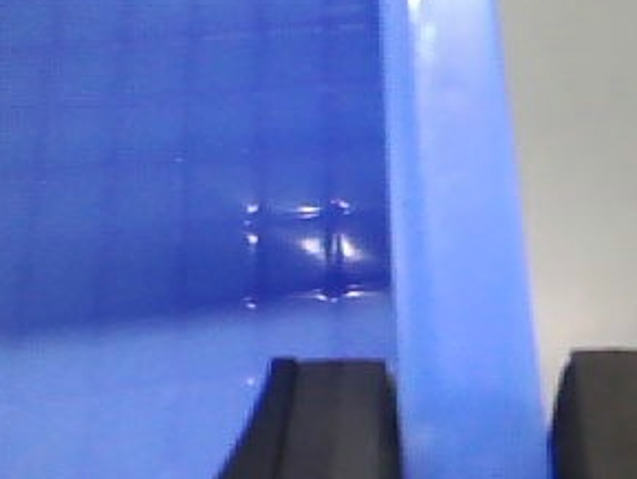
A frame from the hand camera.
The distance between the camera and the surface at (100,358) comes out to 29 centimeters.
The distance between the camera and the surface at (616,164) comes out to 137 centimeters.
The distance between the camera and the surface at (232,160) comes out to 32 centimeters.
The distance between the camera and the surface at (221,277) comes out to 31 centimeters.
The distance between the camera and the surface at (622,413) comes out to 10 centimeters.
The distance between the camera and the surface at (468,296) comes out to 12 centimeters.
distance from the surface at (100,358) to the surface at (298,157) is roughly 8 centimeters
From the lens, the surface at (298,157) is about 33 centimeters away.
